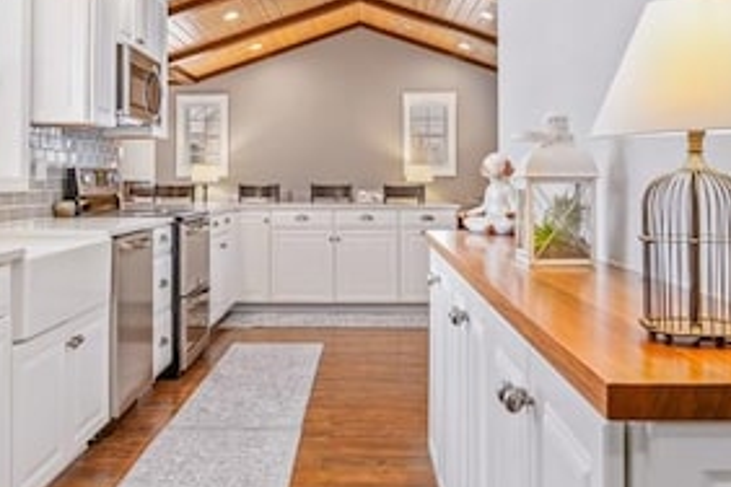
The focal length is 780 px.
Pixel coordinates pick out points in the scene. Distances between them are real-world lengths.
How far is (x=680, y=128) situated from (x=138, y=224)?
123 inches

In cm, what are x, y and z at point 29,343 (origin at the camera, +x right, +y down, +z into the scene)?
(-106, 31, 247)

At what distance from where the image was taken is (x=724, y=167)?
1.33 metres

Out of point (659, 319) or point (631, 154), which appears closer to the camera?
point (659, 319)

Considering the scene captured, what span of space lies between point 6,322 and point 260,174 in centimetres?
653

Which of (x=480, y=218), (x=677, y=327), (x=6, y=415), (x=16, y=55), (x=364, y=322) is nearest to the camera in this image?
(x=677, y=327)

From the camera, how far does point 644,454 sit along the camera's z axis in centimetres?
83

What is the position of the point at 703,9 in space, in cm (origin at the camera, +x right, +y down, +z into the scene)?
(42, -29, 96)

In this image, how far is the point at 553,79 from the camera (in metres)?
2.43

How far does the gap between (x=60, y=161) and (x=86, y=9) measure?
886 millimetres

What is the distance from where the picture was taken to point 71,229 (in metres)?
3.37

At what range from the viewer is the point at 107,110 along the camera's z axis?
4033 mm

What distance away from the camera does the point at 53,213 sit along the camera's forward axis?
408cm

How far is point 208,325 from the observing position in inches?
202

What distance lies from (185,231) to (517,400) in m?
3.51

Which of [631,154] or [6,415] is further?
[6,415]

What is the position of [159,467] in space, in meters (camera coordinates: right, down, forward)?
(-0.77, 0.83, 2.98)

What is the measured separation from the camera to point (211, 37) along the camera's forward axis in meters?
7.62

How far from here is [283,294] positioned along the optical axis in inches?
275

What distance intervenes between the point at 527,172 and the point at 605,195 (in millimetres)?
220

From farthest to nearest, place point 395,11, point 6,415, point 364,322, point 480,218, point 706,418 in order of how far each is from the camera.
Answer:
point 395,11
point 364,322
point 480,218
point 6,415
point 706,418

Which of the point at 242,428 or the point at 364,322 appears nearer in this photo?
the point at 242,428

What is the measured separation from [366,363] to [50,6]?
2650 millimetres
